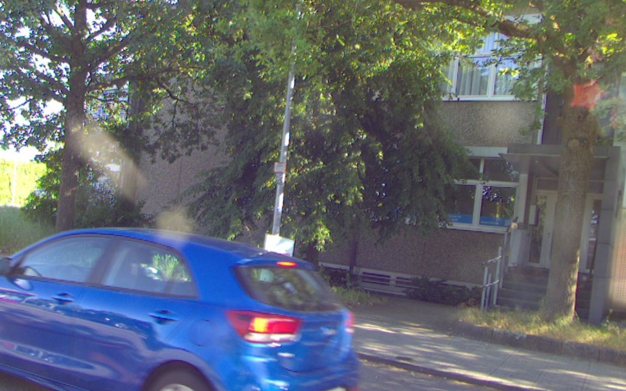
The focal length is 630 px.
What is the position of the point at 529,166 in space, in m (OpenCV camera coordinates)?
(6.17, -0.77, 19.03)

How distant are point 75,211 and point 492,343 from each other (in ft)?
36.0

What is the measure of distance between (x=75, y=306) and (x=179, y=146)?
695 inches

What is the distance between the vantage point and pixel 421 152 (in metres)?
15.0

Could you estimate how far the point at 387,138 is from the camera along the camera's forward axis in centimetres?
1665

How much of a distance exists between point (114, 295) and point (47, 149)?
16587 millimetres

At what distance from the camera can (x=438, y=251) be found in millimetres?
19755

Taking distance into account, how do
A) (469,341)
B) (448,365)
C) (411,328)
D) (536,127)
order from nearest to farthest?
(448,365)
(469,341)
(411,328)
(536,127)

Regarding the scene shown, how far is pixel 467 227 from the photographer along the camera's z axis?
19.6m

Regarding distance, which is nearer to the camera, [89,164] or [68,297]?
[68,297]

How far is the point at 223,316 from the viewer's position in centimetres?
388

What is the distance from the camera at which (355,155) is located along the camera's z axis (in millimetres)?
14385

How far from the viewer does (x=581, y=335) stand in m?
10.2

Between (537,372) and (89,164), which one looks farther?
(89,164)

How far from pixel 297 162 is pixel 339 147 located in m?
1.07

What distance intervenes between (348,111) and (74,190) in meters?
7.32

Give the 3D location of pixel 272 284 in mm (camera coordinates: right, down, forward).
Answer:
(-264, 552, 4032)

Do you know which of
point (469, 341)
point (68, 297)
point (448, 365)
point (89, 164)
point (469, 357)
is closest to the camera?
point (68, 297)

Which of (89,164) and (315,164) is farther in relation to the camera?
(89,164)

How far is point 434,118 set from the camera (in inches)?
593

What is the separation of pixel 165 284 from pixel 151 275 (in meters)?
0.13

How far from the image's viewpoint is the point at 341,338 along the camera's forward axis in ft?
13.1

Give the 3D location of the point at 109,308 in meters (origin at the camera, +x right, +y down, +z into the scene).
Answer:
(-1.42, 0.76, 4.26)
